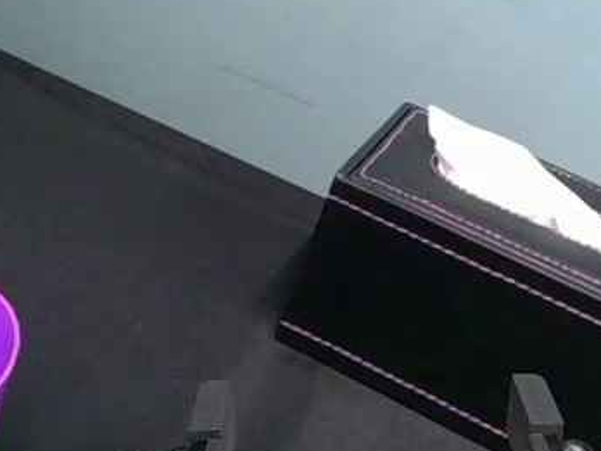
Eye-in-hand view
Query: At what distance from the camera does the spot at 125,180 appear? (in millimetres) Just the number.
Result: 413
Query: I need to know: is the spot at 436,285 over 100 millimeters from the camera? True or false?
Result: true
Query: From the camera's viewpoint, is the spot at 123,355 closer in than the spot at 598,99? True or false?
Result: true
Query: How far is the spot at 56,92 from where the picture was taken? (in millimetres) Just the number.
Result: 476
